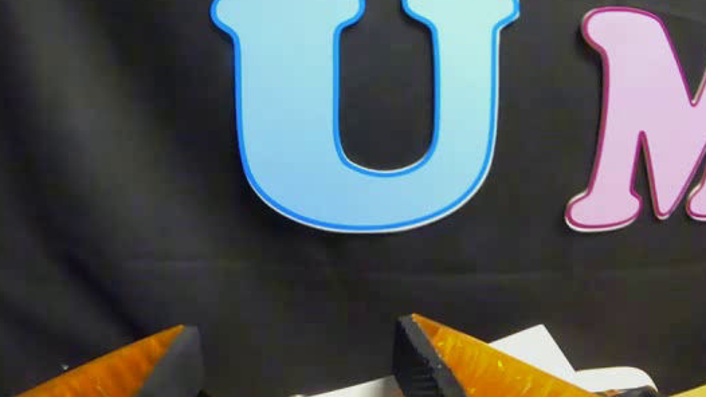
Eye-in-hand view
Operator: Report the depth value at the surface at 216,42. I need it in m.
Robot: The camera is 0.42m from the surface at 216,42.
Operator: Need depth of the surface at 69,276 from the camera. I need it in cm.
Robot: Its depth is about 51cm.
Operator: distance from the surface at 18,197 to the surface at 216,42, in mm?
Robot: ~377mm
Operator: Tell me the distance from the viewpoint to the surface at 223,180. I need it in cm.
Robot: It's 47cm away.
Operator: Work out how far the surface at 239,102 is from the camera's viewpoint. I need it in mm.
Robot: Around 443mm.
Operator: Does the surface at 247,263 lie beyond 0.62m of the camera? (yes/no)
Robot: No.
